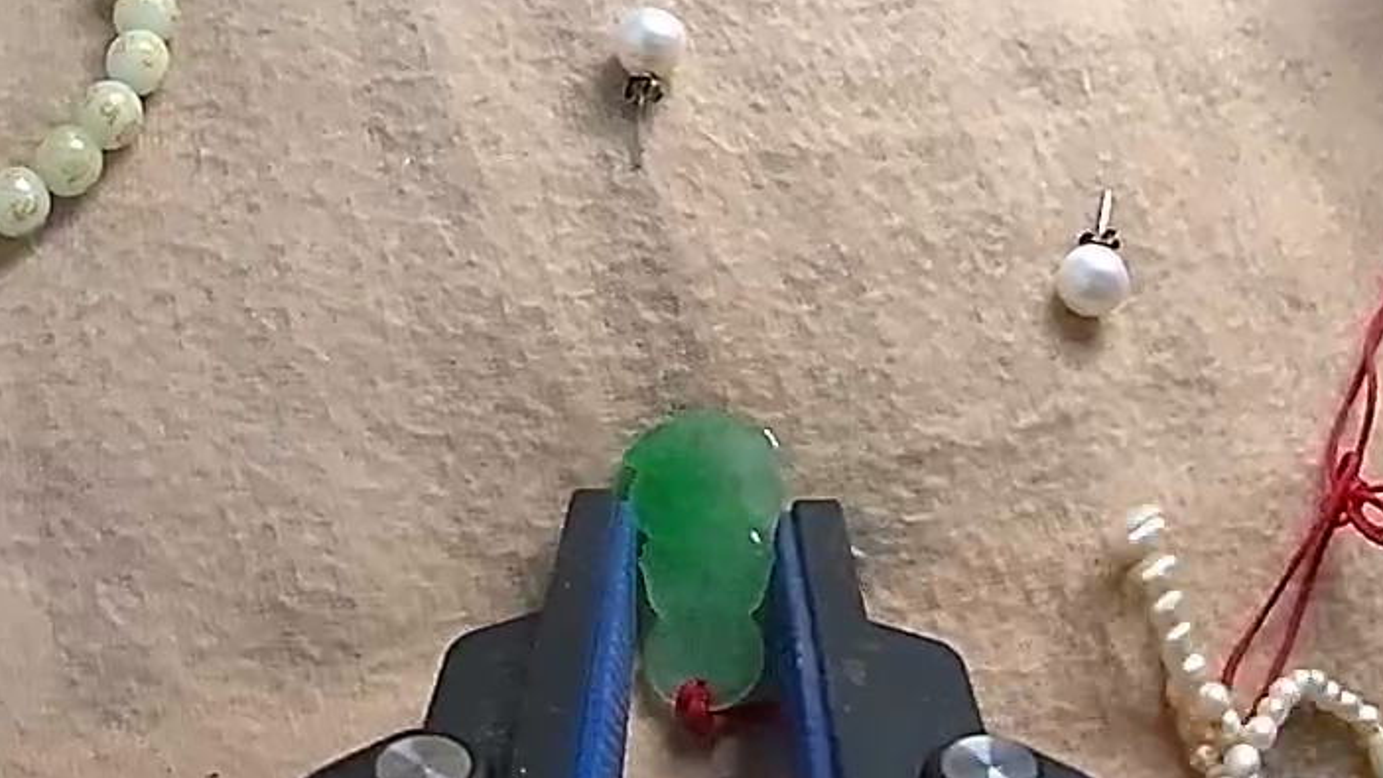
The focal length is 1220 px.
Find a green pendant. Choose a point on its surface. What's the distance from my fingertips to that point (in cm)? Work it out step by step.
Where the fingertips would meet: pixel (689, 542), depth ≈ 13.1 cm
Green pendant: pixel (706, 536), depth ≈ 11.9 cm
Forward = object depth - fingertip depth = 11.9 - 13.1 = -1.2 cm
Right of the fingertips ≈ 0.2 cm
Down from the fingertips ≈ -0.4 cm
Total distance = √(forward² + right² + down²) = √((-1.2)² + 0.2² + (-0.4)²) = 1.3 cm
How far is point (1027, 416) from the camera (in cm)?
13.6
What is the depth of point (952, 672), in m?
0.09
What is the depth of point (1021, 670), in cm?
12.2
